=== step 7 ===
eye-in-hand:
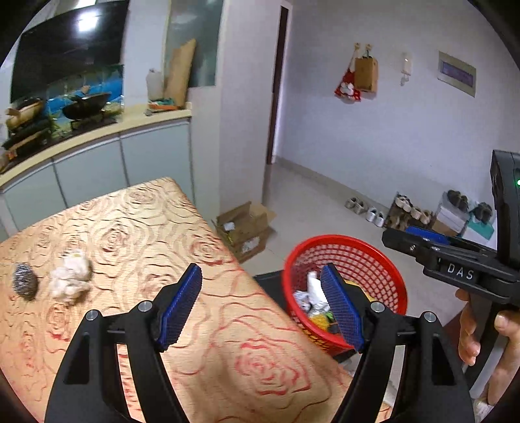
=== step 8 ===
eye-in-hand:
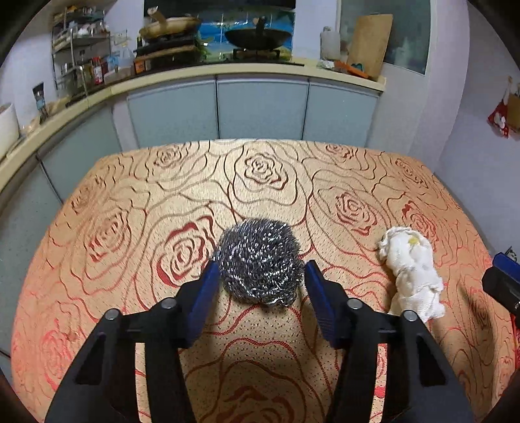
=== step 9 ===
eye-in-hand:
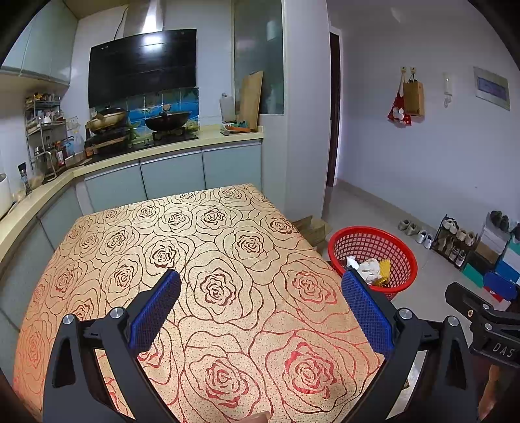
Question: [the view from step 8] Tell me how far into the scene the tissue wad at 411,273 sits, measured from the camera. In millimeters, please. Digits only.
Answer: 107

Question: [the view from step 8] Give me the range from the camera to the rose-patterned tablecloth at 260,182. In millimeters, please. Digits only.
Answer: 223

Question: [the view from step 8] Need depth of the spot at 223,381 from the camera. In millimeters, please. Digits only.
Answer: 90

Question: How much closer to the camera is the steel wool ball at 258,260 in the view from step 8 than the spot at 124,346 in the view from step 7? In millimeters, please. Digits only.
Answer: 34

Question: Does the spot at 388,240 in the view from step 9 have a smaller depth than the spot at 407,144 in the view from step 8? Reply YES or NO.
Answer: YES

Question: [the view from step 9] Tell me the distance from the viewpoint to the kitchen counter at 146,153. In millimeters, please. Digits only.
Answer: 915

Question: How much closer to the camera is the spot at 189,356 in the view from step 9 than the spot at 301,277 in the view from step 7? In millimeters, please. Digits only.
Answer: 162

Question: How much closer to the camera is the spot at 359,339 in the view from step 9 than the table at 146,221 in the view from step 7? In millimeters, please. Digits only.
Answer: 112

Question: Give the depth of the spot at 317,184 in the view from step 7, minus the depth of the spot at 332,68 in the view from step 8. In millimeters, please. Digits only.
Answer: 1302

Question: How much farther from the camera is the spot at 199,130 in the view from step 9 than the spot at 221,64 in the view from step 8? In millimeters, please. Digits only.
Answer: 897

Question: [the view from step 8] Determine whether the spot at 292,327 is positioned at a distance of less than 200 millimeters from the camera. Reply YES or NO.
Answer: YES

